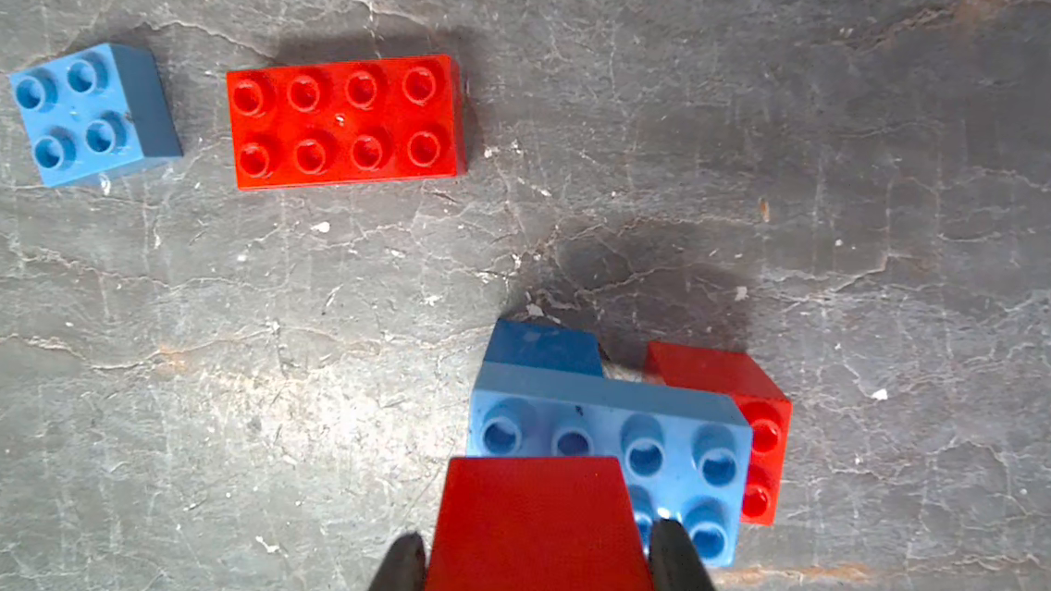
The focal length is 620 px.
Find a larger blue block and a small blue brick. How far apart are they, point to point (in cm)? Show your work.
Larger blue block: at (527, 343), depth ≈ 18.1 cm
Small blue brick: at (90, 100), depth ≈ 17.8 cm
Difference in the image plane ≈ 14.1 cm
Depth difference = 18.1 - 17.8 = 0.3 cm
Straight-line distance = √(difference in the image plane² + depth difference²) = √(14.1² + 0.3²) = 14.1 cm
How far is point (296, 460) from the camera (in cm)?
20.7
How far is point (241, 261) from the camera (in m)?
0.20
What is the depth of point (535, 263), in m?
0.20
